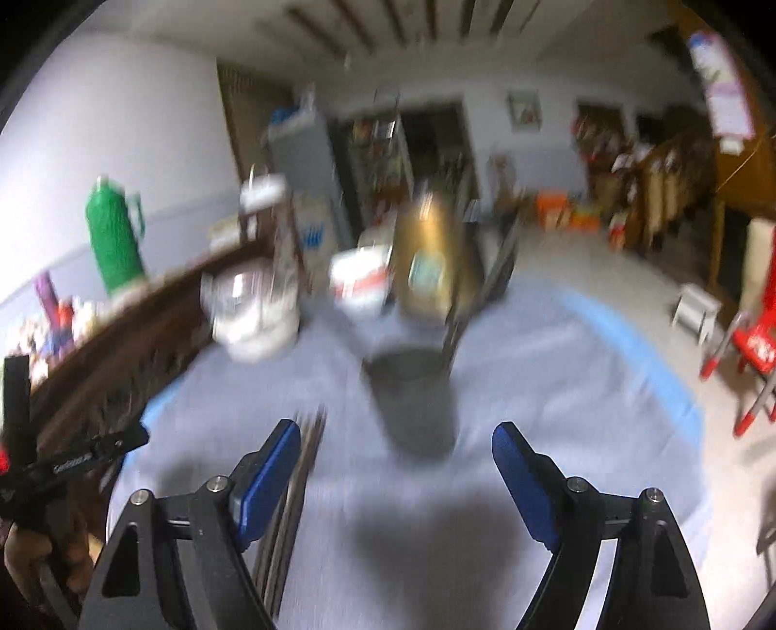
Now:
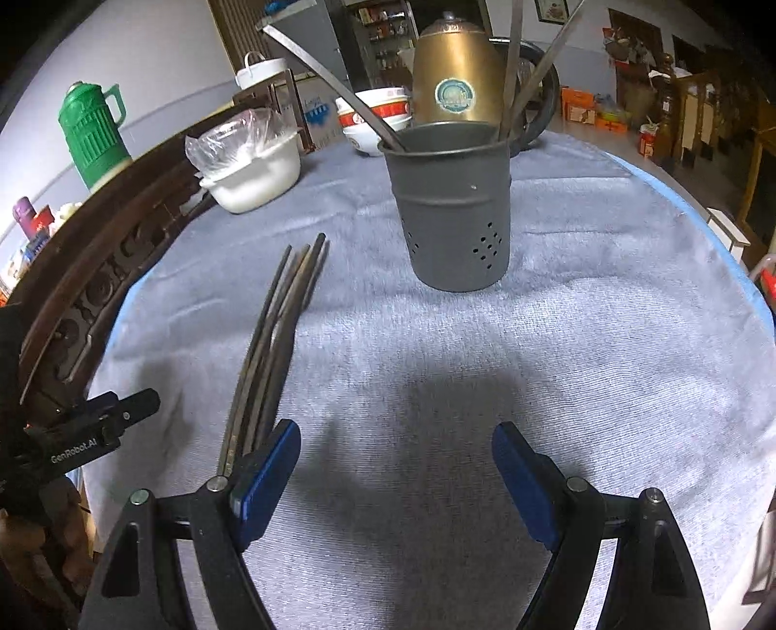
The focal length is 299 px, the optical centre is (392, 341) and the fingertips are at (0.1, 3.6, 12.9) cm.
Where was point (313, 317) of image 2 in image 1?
[317, 479]
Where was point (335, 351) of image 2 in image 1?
[333, 509]
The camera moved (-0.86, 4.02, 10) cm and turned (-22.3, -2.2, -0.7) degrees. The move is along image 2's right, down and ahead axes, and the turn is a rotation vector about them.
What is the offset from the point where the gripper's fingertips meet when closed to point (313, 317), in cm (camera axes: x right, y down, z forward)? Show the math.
Match in image 1: (317, 479)
Lens distortion: too large to triangulate
Depth ≈ 21.0 cm
Right of the camera ≈ -5.7 cm
Down from the camera ≈ -1.7 cm
From the fingertips = (right, down, depth) − fingertips = (-5.7, -1.7, 21.0) − (0.1, 3.6, 12.9) = (-5.8, -5.3, 8.1) cm
Between the fingers? no
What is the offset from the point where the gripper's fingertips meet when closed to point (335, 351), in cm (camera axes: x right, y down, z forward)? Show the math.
Match in image 1: (333, 509)
Lens distortion: too large to triangulate
Depth ≈ 18.8 cm
Right of the camera = (x − centre x) × depth / focal length = (335 − 392) × 18.8 / 299 = -3.6 cm
Down from the camera = (y − centre y) × depth / focal length = (351 − 341) × 18.8 / 299 = 0.6 cm
From the fingertips = (right, down, depth) − fingertips = (-3.6, 0.6, 18.8) − (0.1, 3.6, 12.9) = (-3.7, -3.0, 5.9) cm
Between the fingers? no
